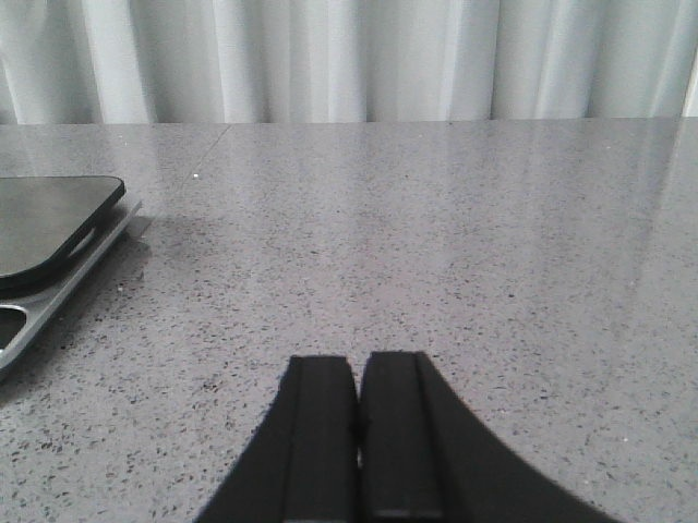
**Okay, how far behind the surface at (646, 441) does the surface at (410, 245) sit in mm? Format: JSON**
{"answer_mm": 152}

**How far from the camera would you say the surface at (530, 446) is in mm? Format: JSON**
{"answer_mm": 205}

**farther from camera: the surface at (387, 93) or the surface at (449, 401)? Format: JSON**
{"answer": "surface at (387, 93)"}

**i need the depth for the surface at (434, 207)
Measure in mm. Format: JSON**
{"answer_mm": 418}

